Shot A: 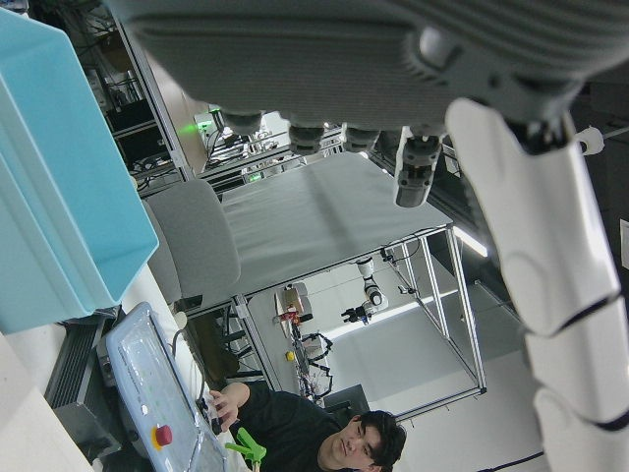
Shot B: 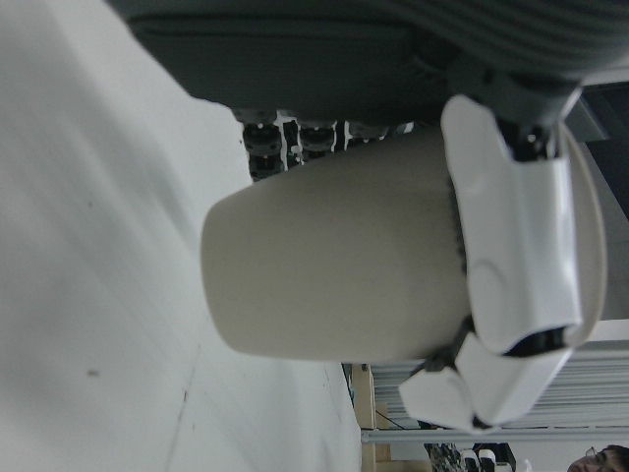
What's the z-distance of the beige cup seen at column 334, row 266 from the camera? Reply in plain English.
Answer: The beige cup seen at column 334, row 266 sits 110 millimeters from the camera.
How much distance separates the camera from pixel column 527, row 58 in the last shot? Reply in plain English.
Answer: Looking through the camera, pixel column 527, row 58 in the last shot is about 60 millimeters away.
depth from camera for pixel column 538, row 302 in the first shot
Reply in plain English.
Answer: The distance from the camera to pixel column 538, row 302 in the first shot is 80 millimeters.
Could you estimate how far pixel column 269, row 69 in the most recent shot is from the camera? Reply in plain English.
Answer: The camera sees pixel column 269, row 69 in the most recent shot at a depth of 83 millimeters.
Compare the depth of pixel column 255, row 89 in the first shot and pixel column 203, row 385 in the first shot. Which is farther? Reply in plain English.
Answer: Between pixel column 203, row 385 in the first shot and pixel column 255, row 89 in the first shot, the one that lies farther from the camera is pixel column 203, row 385 in the first shot.
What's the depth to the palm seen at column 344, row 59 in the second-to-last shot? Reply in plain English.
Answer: The camera sees the palm seen at column 344, row 59 in the second-to-last shot at a depth of 75 millimeters.
